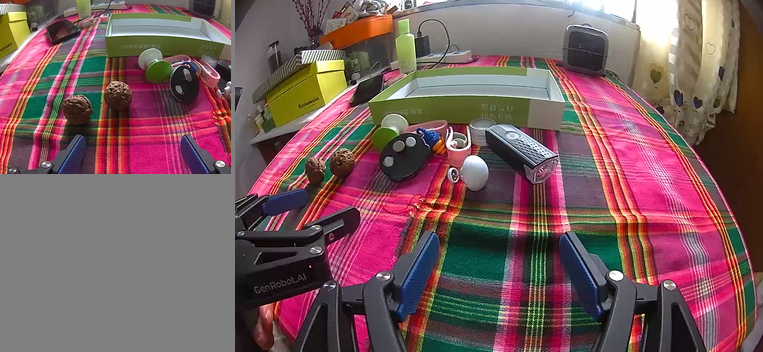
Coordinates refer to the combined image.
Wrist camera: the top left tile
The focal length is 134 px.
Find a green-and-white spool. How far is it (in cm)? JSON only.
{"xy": [154, 65], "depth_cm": 14.3}
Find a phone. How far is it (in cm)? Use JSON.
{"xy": [62, 31], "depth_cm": 27.4}
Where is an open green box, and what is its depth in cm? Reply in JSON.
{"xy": [166, 47], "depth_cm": 19.2}
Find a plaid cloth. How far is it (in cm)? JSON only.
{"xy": [155, 170], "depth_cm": 10.0}
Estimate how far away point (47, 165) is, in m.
0.065
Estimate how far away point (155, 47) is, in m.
0.192
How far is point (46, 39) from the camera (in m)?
0.276
